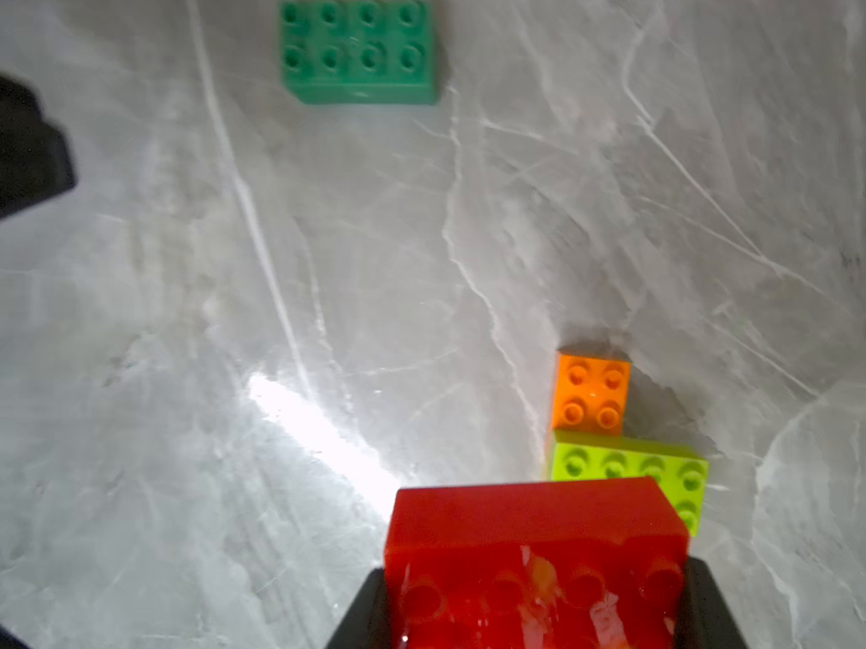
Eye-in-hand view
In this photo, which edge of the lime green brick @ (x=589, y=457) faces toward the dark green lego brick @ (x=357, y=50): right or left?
left
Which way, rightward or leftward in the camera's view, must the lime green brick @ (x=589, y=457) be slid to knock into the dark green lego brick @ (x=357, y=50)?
leftward
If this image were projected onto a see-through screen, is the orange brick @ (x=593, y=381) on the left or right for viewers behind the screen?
left
